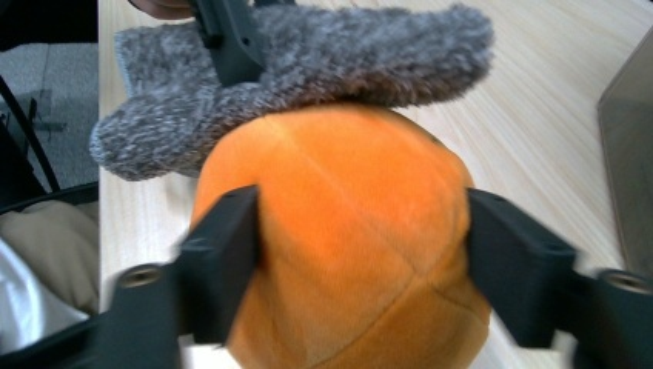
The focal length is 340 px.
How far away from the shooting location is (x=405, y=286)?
0.260 feet

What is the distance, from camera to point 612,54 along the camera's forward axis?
33.1cm

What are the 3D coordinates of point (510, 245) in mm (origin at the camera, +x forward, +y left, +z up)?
(72, -40, -13)

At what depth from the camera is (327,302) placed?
0.262ft

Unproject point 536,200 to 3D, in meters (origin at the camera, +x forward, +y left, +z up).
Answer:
(0.232, -0.147, -0.011)

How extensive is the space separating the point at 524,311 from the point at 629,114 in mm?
257

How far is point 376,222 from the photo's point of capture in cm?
8.2

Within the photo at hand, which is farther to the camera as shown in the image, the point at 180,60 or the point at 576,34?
the point at 576,34

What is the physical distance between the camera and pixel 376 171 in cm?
8.8

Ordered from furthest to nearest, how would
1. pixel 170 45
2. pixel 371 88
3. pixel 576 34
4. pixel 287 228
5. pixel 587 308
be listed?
pixel 576 34
pixel 170 45
pixel 371 88
pixel 287 228
pixel 587 308

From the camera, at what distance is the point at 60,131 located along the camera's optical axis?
1.131m

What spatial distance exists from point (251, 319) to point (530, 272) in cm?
6.7

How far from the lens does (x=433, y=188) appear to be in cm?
8.8

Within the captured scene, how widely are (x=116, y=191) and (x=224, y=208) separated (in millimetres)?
190

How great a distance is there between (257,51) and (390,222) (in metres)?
0.074

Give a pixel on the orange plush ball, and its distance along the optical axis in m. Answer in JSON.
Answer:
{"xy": [339, 202], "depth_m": 0.084}

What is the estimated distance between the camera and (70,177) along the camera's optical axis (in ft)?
3.374

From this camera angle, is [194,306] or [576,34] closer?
[194,306]
